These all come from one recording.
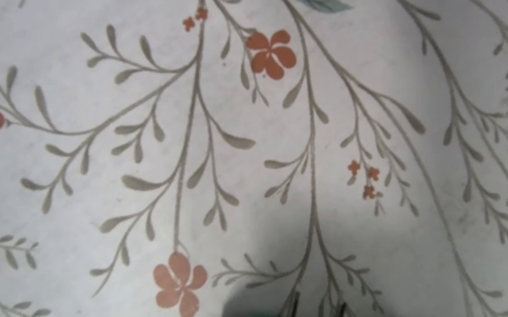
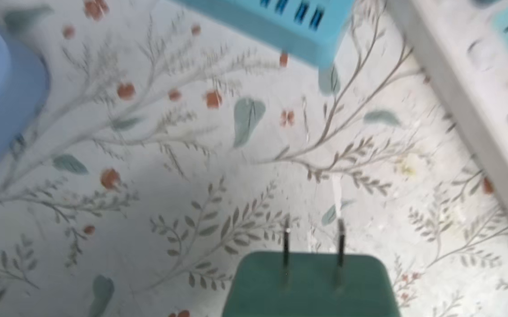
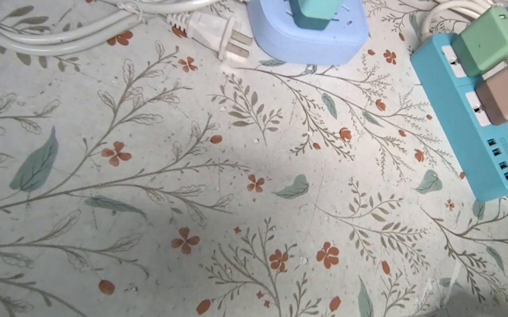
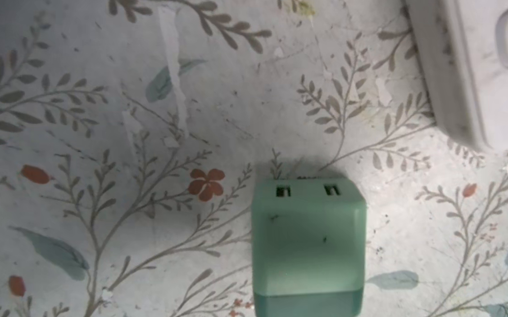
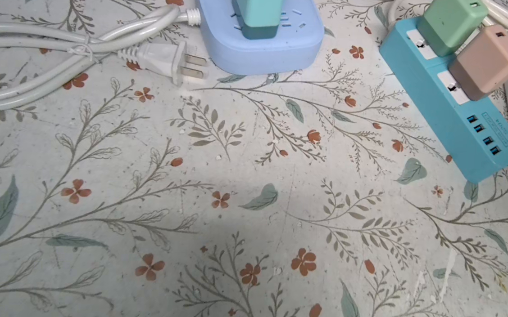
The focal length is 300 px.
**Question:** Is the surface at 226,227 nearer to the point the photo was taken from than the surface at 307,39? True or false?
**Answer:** true

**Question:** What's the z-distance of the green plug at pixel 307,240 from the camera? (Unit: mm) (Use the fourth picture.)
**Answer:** approximately 99 millimetres

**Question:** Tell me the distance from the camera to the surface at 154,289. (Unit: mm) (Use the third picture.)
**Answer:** approximately 175 millimetres

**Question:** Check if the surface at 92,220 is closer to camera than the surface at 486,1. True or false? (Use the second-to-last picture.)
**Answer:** false

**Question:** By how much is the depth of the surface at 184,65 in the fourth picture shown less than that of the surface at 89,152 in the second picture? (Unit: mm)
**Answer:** 97 millimetres

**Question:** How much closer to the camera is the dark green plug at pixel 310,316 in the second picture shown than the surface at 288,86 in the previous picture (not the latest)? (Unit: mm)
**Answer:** 48 millimetres

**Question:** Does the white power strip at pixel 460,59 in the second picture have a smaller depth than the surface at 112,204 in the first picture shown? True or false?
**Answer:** false

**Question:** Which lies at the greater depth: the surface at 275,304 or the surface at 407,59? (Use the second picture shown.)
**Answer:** the surface at 407,59

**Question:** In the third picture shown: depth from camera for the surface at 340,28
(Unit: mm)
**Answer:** approximately 238 millimetres

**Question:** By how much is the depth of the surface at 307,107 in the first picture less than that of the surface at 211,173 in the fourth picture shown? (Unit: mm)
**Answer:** 28 millimetres

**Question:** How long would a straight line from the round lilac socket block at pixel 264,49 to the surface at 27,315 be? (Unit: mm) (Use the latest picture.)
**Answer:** approximately 204 millimetres

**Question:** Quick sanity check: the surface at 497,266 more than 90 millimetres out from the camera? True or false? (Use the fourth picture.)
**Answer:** true

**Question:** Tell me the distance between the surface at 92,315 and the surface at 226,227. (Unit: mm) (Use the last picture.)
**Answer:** approximately 80 millimetres

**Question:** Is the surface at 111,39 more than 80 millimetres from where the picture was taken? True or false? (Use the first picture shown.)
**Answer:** true

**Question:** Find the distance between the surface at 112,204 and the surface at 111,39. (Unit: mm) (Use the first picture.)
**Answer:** approximately 50 millimetres

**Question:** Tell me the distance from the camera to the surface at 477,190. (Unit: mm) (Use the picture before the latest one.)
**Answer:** approximately 117 millimetres

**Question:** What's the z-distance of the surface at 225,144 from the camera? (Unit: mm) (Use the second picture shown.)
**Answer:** approximately 199 millimetres

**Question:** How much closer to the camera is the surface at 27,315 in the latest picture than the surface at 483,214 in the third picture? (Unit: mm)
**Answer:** 77 millimetres

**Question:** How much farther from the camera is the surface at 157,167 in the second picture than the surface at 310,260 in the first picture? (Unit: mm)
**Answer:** 107 millimetres

